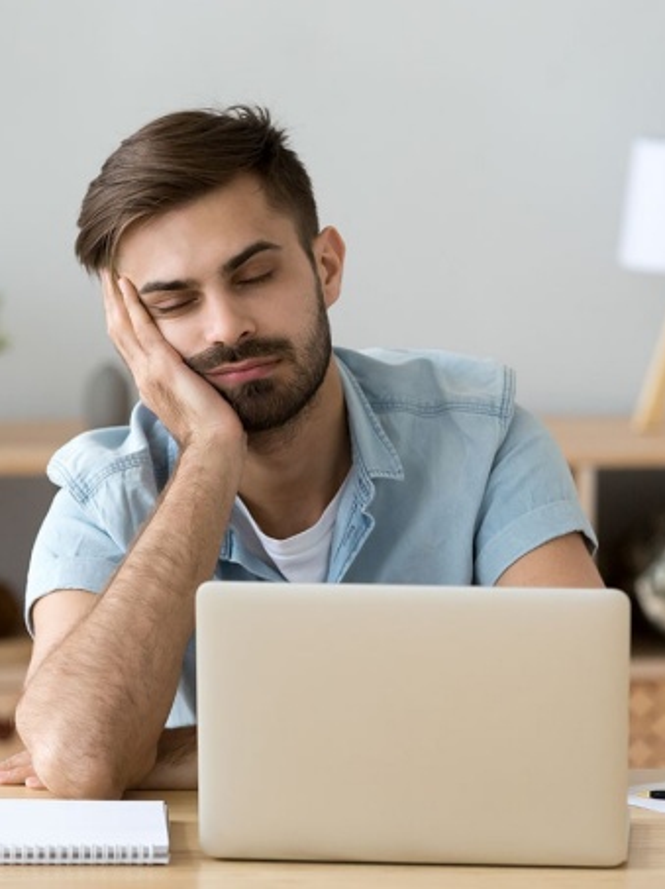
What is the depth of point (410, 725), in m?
2.965
